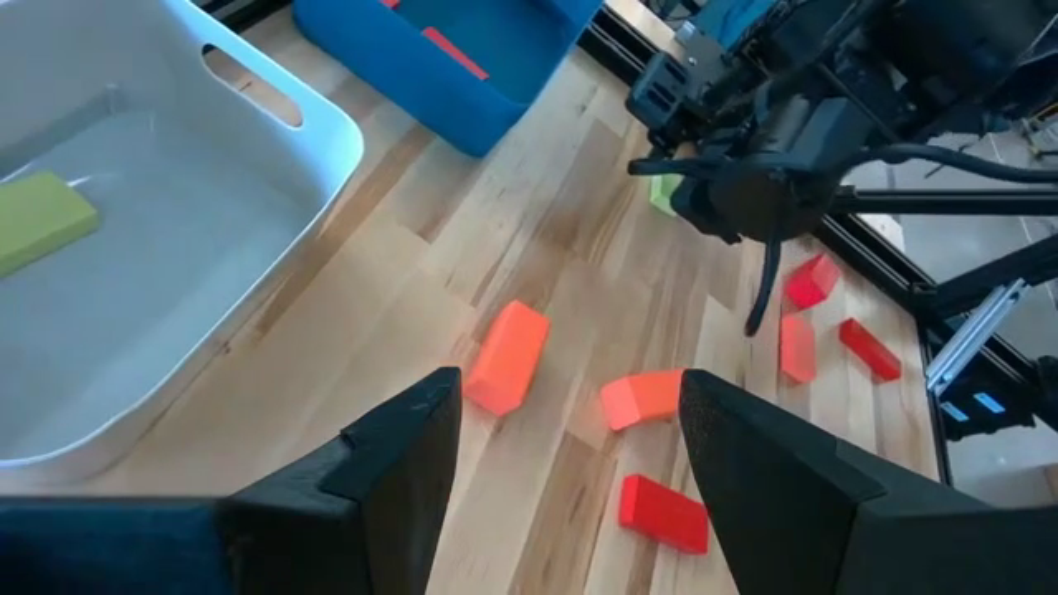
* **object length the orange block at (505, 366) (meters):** 0.066
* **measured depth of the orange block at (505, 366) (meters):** 0.308
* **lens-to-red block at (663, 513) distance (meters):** 0.334
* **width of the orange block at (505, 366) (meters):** 0.032
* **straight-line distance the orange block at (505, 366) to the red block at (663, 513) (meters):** 0.139
